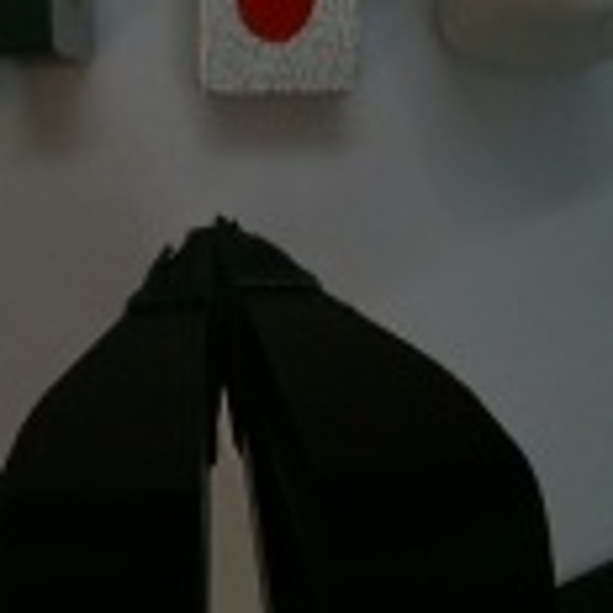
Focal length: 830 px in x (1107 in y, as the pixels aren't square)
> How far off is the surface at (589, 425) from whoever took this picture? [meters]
0.235 meters.
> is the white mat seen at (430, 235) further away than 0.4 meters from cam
No.
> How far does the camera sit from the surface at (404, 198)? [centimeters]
22.8 centimeters.
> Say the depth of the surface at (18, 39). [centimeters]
18.6 centimeters.
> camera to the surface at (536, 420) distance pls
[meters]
0.234 meters.
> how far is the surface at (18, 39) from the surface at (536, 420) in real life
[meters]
0.152 meters.
